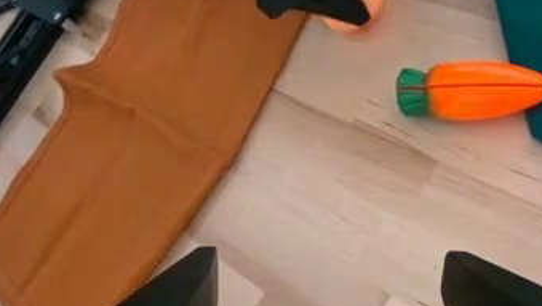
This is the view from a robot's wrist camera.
The distance from the camera to the point at <130, 292> is 414 mm.
The distance separating the point at <384, 185> and the point at <215, 136> is roughly 153 mm.
By my estimate, the point at <215, 136> is 440 mm from the camera.
Comparing the point at <534, 117> with the point at <192, 13>, the object at greater depth is the point at <192, 13>.
